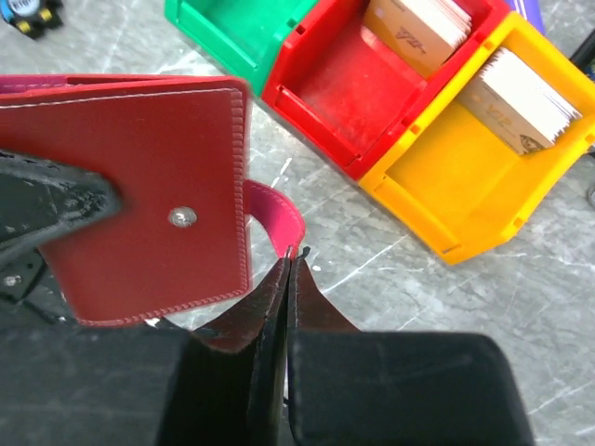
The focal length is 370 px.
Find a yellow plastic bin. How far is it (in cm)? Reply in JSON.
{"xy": [449, 178], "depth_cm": 36.9}
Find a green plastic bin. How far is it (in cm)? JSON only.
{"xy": [243, 32], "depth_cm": 37.0}
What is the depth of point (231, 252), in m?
0.154
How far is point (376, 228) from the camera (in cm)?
37.5
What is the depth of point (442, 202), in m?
0.370
